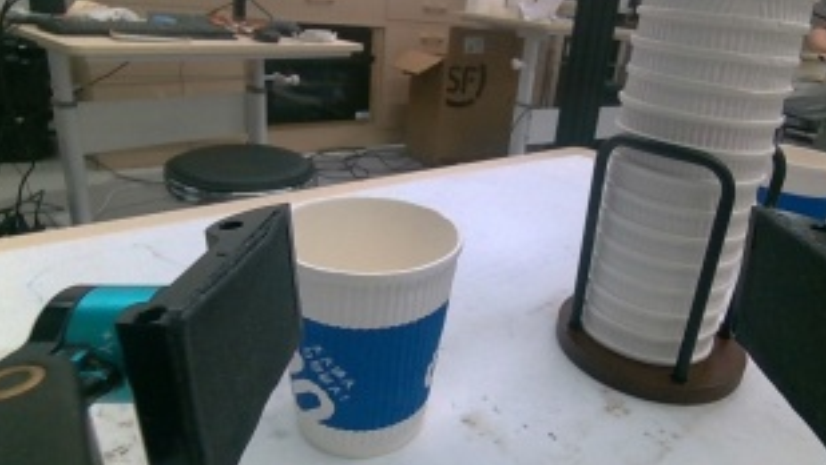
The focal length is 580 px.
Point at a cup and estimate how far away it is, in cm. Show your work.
Location: (375, 244)
Edge pixels: (370, 456), (379, 200)
Span in pixels = sqrt((379 - 370)^2 + (456 - 200)^2) = 256 px
Actual span ≈ 10.9 cm
Distance = focal length * actual span / span in pixels = 580 * 10.9 / 256 = 24.7 cm
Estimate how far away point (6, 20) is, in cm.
137.6
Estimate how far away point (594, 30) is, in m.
1.472
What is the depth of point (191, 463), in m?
0.067
